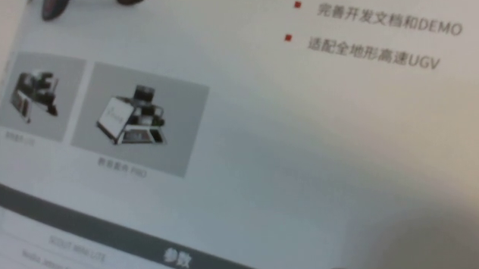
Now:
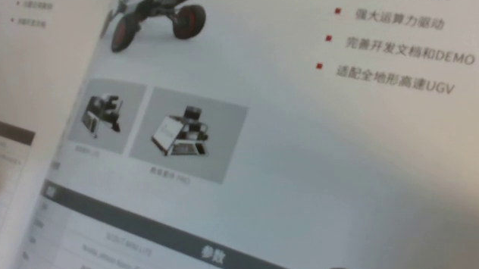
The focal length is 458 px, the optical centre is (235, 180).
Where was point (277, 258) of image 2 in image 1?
[247, 251]
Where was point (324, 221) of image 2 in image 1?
[295, 209]
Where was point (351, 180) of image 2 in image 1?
[322, 164]
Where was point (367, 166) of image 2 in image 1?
[338, 148]
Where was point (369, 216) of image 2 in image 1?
[343, 201]
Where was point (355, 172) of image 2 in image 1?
[326, 154]
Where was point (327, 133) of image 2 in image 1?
[294, 113]
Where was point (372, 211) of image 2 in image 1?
[346, 195]
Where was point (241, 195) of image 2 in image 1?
[203, 183]
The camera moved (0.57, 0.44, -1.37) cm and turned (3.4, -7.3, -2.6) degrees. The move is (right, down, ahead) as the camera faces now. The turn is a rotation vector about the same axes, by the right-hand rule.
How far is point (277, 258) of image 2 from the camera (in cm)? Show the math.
Same point in image 1: (247, 251)
Lens distortion: small
With the camera's turn undone = (247, 251) rotated by (-3.4, 7.3, 2.6) degrees = (302, 282)
Parallax in x = 302 − 277 = 25 px
Pixels from centre = 302 − 235 = 67 px
Depth = (focal length × move right − pixels from centre × move ahead) / parallax = (458 × 0.57 − 67 × (-1.37)) / 25 = (261.06 − (-91.79)) / 25 = 352.85 / 25 = 14.1 cm
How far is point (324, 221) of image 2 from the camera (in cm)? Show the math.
Same point in image 1: (295, 209)
Lens distortion: small
With the camera's turn undone = (295, 209) rotated by (-3.4, 7.3, 2.6) degrees = (354, 242)
Parallax in x = 354 − 324 = 30 px
Pixels from centre = 354 − 235 = 119 px
Depth = (focal length × move right − pixels from centre × move ahead) / parallax = (458 × 0.57 − 119 × (-1.37)) / 30 = (261.06 − (-163.03)) / 30 = 424.09 / 30 = 14.1 cm
